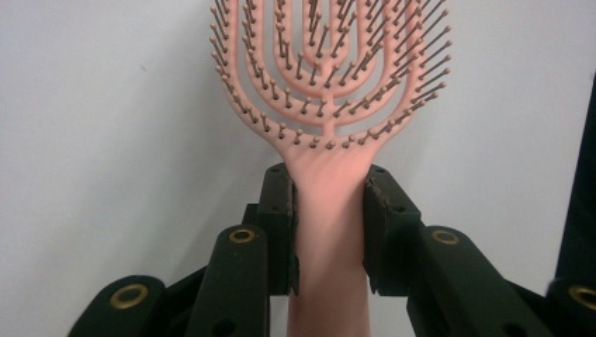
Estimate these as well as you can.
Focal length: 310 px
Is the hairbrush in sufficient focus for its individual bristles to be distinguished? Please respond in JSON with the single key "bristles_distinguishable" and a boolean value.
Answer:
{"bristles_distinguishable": true}
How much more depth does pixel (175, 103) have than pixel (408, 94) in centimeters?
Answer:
7.0
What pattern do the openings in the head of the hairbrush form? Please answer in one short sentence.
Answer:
The openings form a pattern of nested, U-shaped curves.
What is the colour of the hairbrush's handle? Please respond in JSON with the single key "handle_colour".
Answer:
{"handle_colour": "pink"}
